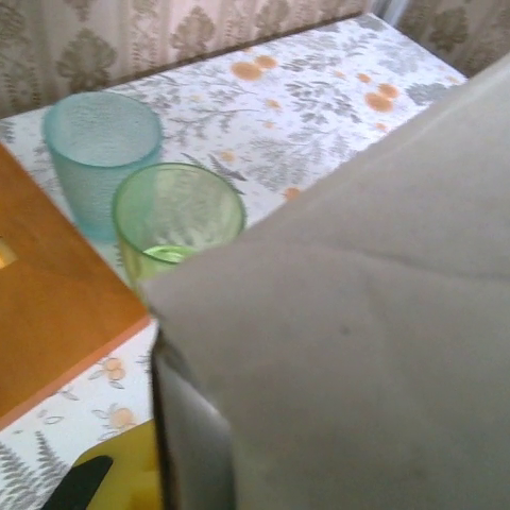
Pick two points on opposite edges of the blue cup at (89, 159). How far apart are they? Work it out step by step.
True span ≈ 8.6 cm
Opposite edges: (67, 201), (124, 96)
Span in pixels = √((124 - 67)² + (201 - 96)²) = 119 px
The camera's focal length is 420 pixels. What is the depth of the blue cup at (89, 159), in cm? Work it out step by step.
Distance = focal length × true span / span in pixels = 420 × 8.6 / 119 = 30.4 cm
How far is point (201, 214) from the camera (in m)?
0.306
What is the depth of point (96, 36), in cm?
41.7
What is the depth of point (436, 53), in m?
0.725
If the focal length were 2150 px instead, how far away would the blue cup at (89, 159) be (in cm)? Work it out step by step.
Distance = focal length × true span / span in pixels = 2150 × 8.6 / 119 = 155.4 cm
